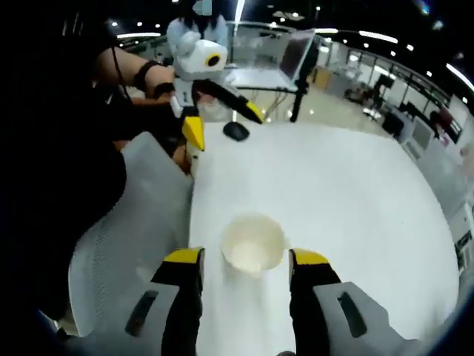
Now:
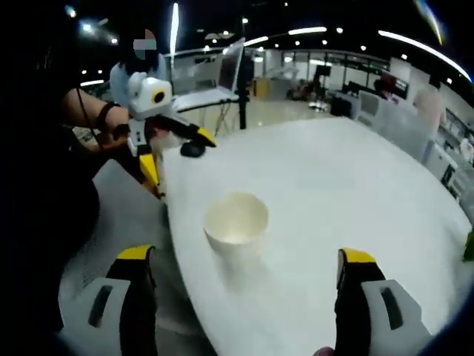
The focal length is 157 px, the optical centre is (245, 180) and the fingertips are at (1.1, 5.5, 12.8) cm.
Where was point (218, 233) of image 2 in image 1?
[233, 255]
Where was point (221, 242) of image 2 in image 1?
[233, 267]
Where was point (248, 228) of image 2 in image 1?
[262, 260]
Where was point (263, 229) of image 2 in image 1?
[274, 264]
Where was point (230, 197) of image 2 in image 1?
[253, 221]
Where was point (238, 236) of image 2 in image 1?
[250, 264]
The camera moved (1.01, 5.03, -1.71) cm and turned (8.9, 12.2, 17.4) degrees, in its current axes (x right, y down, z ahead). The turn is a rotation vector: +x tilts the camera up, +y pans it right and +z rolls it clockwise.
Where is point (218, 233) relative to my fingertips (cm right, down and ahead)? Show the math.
In image 1: (233, 255)
Lens distortion: small
With the camera's turn undone = (233, 255) rotated by (-8.9, -12.2, -17.4) degrees = (226, 295)
Parallax in y = 295 - 233 = 62 px
Pixels from centre = 295 - 180 = 115 px
Depth = (focal length * move down - pixels from centre * move ahead) / parallax = (157 * 5.03 - 115 * (-1.71)) / 62 = (789.71 - (-196.65)) / 62 = 986.36 / 62 = 15.9 cm
Right of the camera: about -2.9 cm
Down from the camera: about 5.6 cm
From the fingertips = (right, down, depth) - fingertips = (-2.9, 5.6, 15.9) - (1.1, 5.5, 12.8) = (-4.0, 0.1, 3.1) cm
Would closing now pinch that exact spot? no
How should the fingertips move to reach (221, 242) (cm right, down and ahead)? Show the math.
In image 1: (233, 267)
Lens distortion: too large to triangulate
Estimated depth: about 14.3 cm
Right of the camera: about -2.3 cm
Down from the camera: about 6.1 cm
From the fingertips = (right, down, depth) - fingertips = (-2.3, 6.1, 14.3) - (1.1, 5.5, 12.8) = (-3.4, 0.6, 1.5) cm
Would closing now pinch that exact spot? no
